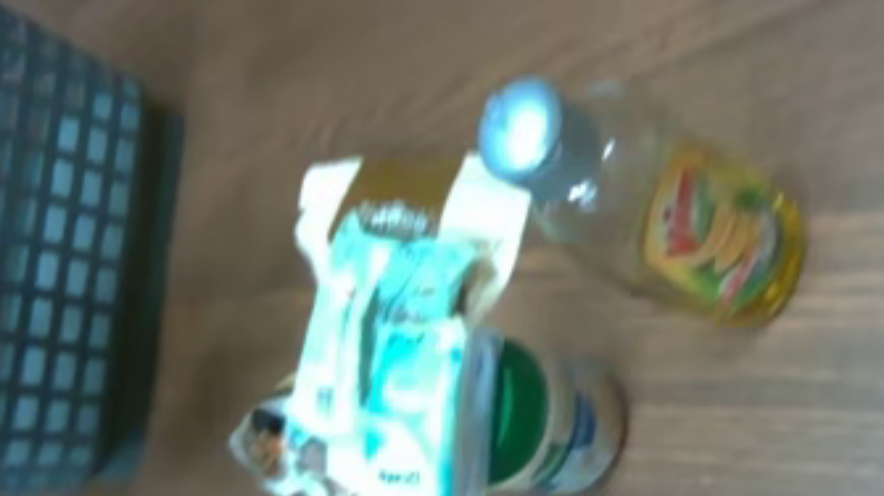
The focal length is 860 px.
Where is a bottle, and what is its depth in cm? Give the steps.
Location: (661, 209)
Edge pixels: (597, 268), (680, 133)
Apparent span = √((680 - 597)² + (268 - 133)²) = 158 px
Physical span ≈ 5.4 cm
Distance from the camera = focal length × physical span / apparent span = 860 × 5.4 / 158 = 29.4 cm
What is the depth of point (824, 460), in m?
0.342
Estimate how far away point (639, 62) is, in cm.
43.3
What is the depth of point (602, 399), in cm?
39.1
